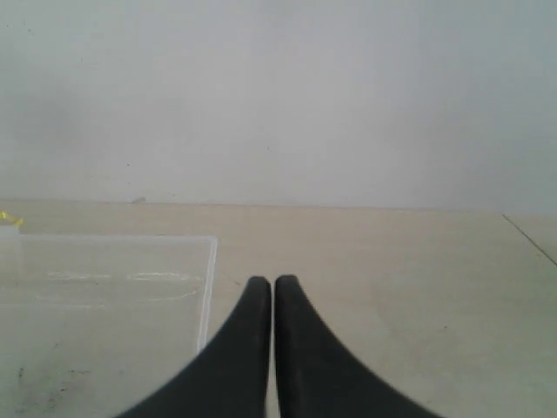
viewer distance to the spot at (73,273): 0.508 m
straight-line distance the spot at (409,380) to the spot at (148,119): 0.475 m
far object the spot at (465,208) vs the spot at (97,276): The spot at (465,208)
